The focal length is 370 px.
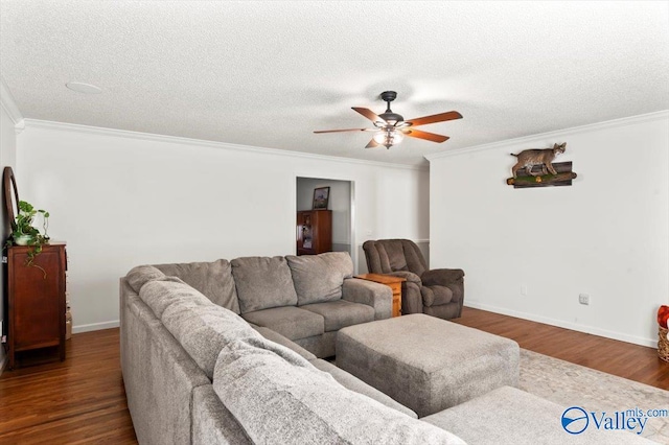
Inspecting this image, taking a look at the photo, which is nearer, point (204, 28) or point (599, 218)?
point (204, 28)

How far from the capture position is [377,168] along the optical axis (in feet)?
22.0

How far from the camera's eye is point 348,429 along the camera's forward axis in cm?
68

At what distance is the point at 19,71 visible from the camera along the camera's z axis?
262 cm

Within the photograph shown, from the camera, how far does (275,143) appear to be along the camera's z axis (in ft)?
16.8

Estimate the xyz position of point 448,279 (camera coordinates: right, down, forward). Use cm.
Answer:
(145, 72, 470)

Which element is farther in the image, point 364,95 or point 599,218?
point 599,218

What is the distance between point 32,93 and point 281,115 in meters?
2.08

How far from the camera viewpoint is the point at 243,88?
2992 millimetres

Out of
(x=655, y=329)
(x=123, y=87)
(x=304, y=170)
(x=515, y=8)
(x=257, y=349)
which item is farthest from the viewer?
(x=304, y=170)

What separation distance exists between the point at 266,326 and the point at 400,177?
4.81 m

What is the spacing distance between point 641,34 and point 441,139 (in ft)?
5.21

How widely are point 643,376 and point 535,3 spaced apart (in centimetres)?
305

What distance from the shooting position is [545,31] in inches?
81.9

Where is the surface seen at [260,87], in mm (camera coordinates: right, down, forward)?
(-587, -1078, 2967)

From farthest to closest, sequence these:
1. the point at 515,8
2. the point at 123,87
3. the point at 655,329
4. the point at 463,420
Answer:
the point at 655,329, the point at 123,87, the point at 515,8, the point at 463,420

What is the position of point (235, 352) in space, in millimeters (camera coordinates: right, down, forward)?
(-284, 374, 1070)

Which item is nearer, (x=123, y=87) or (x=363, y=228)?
(x=123, y=87)

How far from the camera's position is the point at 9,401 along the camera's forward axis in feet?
8.38

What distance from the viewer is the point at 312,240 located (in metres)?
7.57

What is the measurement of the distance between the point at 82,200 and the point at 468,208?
503cm

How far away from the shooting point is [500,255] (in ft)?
16.9

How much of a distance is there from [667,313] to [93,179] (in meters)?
6.02
